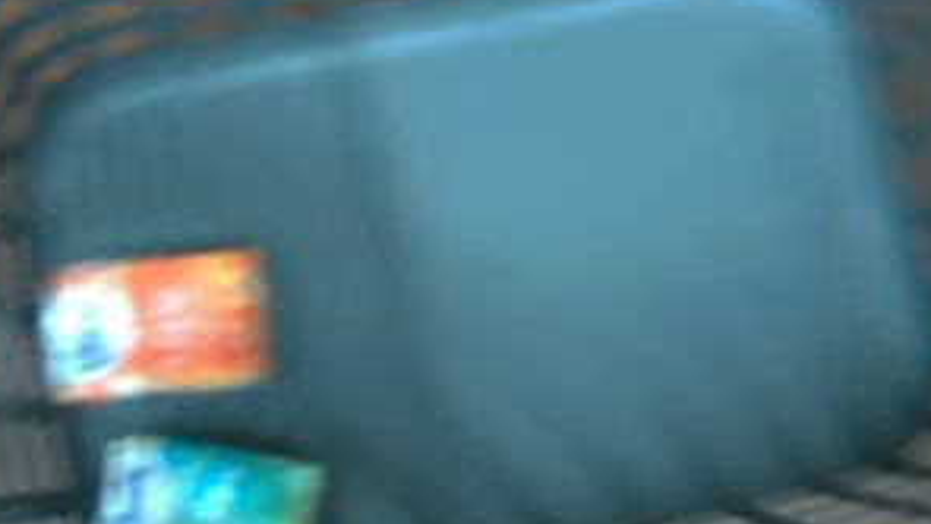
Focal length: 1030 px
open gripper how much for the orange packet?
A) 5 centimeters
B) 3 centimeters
A
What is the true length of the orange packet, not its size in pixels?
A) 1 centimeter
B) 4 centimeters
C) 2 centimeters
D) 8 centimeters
D
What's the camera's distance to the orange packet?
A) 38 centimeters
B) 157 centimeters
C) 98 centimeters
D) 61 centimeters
A
